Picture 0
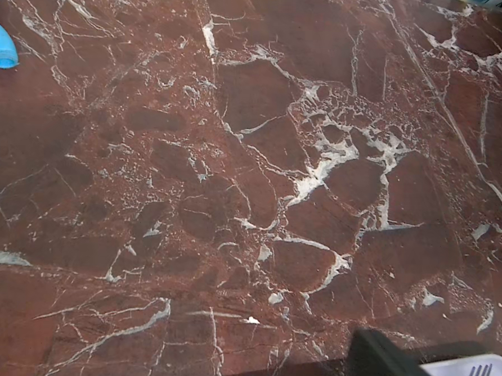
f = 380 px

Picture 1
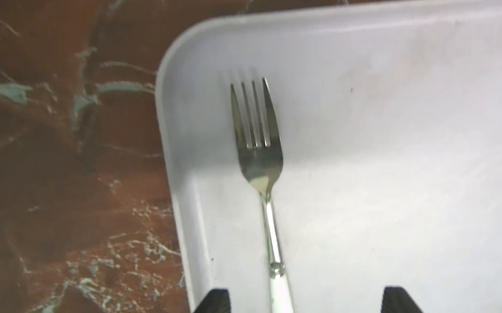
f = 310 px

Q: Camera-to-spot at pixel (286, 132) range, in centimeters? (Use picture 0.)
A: 37.6 cm.
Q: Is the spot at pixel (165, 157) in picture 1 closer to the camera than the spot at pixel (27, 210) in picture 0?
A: Yes.
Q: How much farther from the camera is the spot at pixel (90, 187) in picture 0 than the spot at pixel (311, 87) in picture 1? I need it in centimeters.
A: 10.6 cm.
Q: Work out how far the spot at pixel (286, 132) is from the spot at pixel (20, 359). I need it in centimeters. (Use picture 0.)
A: 27.5 cm.
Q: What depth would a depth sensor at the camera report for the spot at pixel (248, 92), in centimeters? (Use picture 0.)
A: 37.0 cm.
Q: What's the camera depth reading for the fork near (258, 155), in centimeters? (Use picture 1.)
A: 16.7 cm.
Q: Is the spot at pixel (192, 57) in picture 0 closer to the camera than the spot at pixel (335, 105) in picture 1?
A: No.
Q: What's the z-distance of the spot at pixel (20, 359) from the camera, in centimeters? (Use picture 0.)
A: 21.4 cm.
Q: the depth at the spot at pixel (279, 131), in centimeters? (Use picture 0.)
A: 37.2 cm.
